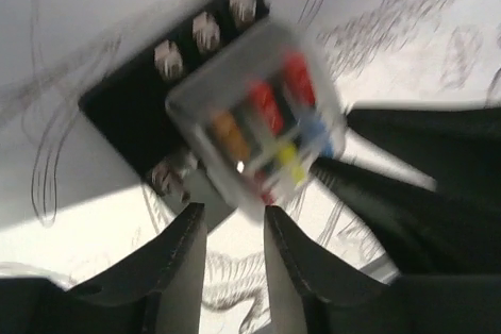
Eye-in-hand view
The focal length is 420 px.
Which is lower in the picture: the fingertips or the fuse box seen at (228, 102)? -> the fingertips
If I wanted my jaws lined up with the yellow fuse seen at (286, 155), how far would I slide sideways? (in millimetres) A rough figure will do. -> right 23 millimeters
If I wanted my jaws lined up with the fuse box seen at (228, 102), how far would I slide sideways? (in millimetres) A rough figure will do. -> right 3 millimeters
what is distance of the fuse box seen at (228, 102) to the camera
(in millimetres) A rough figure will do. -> roughly 126 millimeters
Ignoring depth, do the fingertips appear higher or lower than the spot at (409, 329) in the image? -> higher
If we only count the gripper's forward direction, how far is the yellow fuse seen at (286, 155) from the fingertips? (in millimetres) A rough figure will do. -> roughly 13 millimeters
